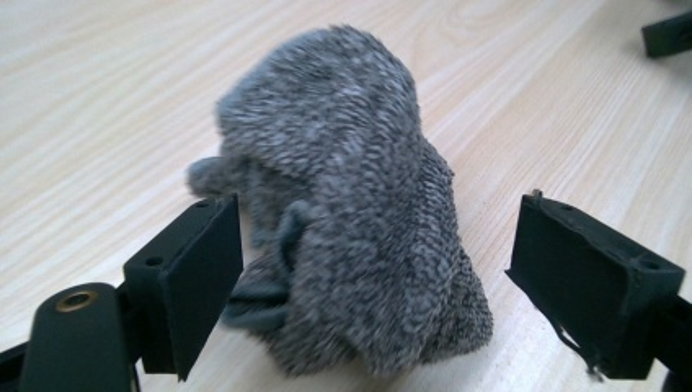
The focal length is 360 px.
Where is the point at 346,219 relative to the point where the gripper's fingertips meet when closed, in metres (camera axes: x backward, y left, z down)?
(0.022, 0.009, -0.001)

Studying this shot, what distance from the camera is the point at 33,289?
0.145 m

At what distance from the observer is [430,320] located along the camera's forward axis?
0.099 metres

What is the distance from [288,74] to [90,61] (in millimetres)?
180

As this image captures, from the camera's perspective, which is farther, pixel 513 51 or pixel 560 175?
pixel 513 51

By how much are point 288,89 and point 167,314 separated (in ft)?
0.244

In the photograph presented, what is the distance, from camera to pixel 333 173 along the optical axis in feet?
0.310

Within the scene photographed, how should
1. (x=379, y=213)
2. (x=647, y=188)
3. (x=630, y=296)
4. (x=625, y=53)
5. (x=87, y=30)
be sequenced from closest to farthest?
(x=630, y=296) < (x=379, y=213) < (x=647, y=188) < (x=87, y=30) < (x=625, y=53)

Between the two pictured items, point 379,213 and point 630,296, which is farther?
point 379,213

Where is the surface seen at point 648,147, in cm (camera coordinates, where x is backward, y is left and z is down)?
(-20.5, -17.6, -2.8)

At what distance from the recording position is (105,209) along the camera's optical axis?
0.165 m

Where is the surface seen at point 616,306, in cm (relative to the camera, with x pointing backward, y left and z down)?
(-6.5, -5.0, 2.0)

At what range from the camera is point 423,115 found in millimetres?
208

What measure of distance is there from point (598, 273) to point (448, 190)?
0.160 feet

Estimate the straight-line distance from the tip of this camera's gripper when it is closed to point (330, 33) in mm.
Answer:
63

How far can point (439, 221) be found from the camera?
10.4 centimetres

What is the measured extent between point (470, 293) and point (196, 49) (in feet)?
0.712

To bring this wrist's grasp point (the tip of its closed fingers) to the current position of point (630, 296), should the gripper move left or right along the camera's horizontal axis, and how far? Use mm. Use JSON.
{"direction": "right", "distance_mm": 41}

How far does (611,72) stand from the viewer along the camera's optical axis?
0.786 ft

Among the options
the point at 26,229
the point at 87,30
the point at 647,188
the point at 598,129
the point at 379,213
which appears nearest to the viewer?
the point at 379,213

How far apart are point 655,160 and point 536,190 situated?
9.1 centimetres

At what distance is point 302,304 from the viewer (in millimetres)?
92

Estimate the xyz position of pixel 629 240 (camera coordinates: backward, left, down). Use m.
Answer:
(-0.070, -0.057, 0.009)

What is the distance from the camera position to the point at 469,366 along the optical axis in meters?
0.138

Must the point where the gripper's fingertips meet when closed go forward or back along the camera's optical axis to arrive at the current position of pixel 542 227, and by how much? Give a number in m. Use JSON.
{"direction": "back", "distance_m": 0.029}

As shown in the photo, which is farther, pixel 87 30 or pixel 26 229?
pixel 87 30

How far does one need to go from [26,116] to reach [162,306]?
200 millimetres
